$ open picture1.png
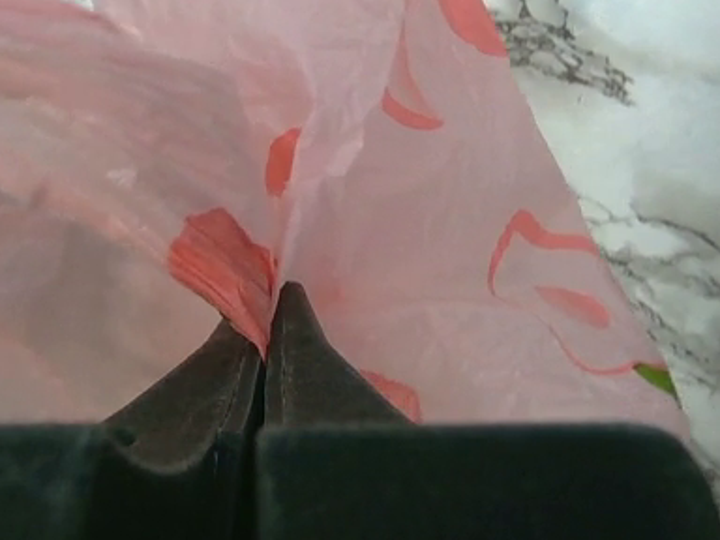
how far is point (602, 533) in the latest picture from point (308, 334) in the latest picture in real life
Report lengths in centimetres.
8.2 centimetres
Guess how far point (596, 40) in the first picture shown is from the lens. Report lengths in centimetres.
30.1 centimetres
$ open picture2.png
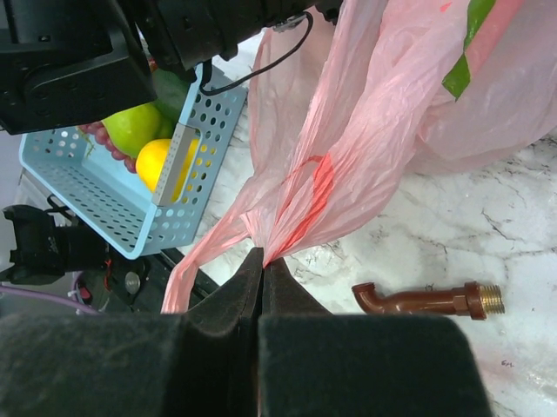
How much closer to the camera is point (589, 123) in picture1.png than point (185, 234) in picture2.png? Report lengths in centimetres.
8.9 centimetres
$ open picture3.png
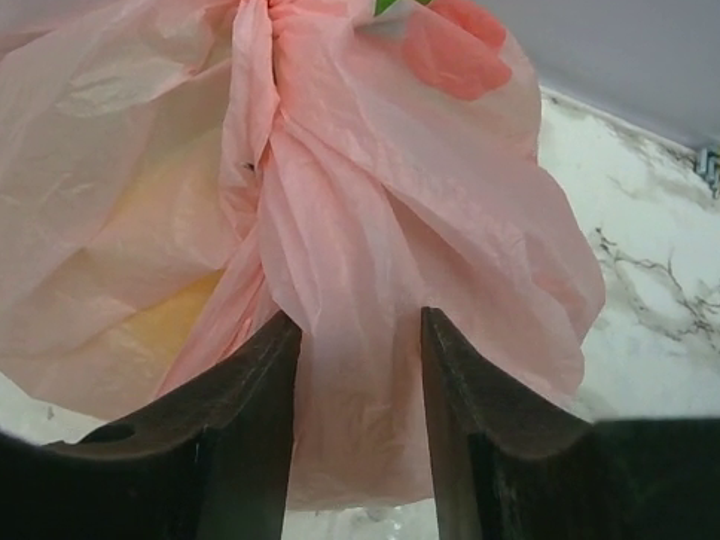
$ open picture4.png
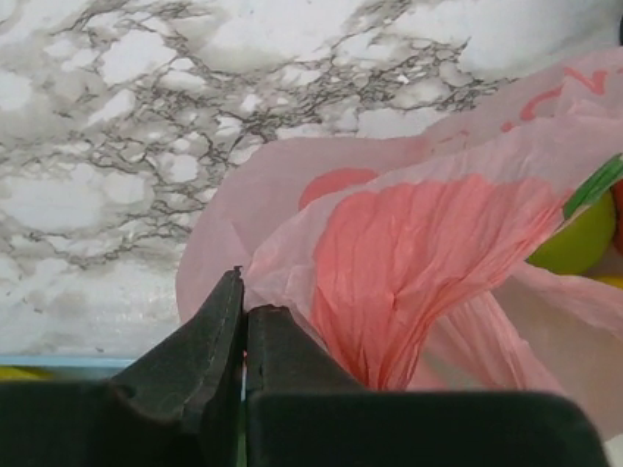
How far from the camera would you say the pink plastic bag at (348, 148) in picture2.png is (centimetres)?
13.6 centimetres
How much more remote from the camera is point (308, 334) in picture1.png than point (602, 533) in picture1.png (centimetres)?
8.0 centimetres
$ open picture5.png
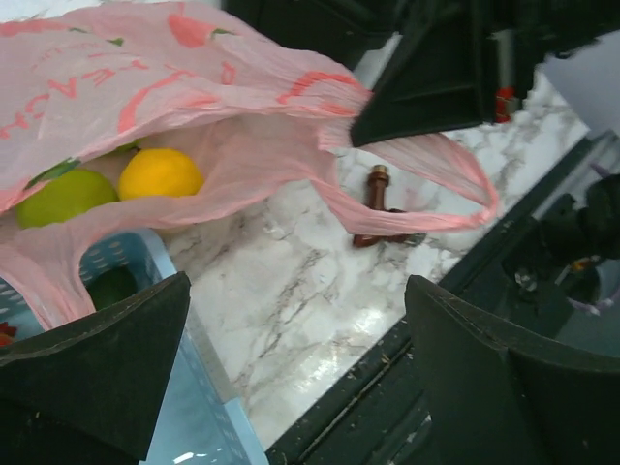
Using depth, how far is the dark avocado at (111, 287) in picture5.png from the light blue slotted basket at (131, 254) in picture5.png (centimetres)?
2.9 centimetres
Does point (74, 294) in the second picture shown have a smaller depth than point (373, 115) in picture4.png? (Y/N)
N
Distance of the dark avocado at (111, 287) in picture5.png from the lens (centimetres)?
29.2 centimetres
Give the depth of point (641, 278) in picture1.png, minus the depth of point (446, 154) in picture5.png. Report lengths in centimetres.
5.2 centimetres
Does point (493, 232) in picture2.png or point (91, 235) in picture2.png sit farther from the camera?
point (91, 235) in picture2.png
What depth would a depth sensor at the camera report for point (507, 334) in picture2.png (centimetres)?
24.6 centimetres
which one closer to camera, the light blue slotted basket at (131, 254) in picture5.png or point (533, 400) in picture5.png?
point (533, 400) in picture5.png
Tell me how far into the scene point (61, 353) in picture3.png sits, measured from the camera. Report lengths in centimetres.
17.0 centimetres
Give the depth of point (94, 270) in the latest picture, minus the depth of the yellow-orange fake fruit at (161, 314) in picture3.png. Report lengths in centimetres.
13.4 centimetres
